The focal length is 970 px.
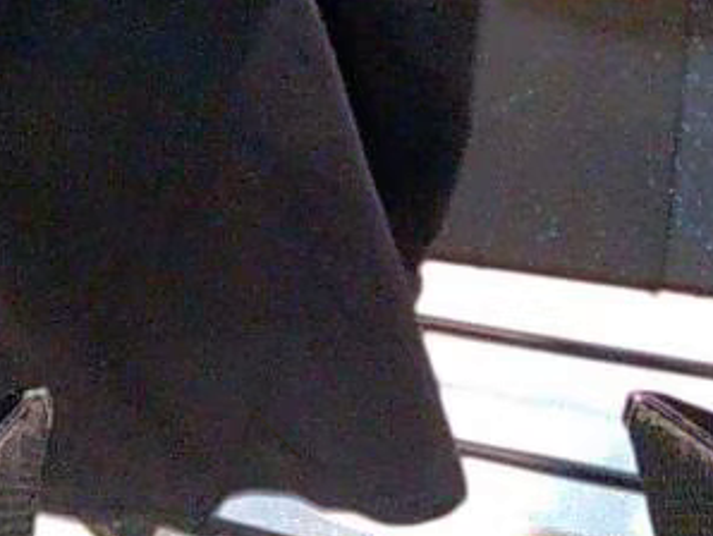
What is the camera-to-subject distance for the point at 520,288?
0.936 m

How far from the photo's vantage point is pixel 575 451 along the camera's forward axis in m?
0.849

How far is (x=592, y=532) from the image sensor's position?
81.5 cm

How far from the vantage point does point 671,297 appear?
2.949 ft

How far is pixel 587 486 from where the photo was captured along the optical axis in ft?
2.735

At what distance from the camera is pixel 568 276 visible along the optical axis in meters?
0.928
